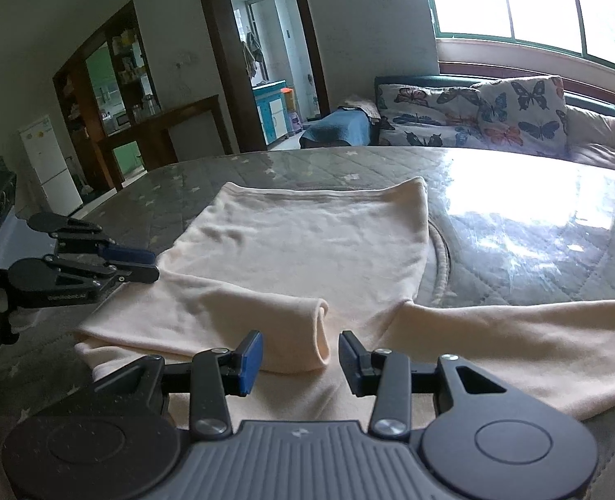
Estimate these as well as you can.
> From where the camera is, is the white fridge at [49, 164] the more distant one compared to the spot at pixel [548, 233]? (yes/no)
Yes.
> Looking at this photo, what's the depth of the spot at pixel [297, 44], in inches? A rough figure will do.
147
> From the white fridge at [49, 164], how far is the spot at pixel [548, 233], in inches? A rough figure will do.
180
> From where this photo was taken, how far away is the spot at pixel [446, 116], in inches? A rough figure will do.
56
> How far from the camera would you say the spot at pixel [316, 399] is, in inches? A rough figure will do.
6
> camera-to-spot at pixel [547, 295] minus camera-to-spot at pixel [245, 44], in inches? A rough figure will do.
-114
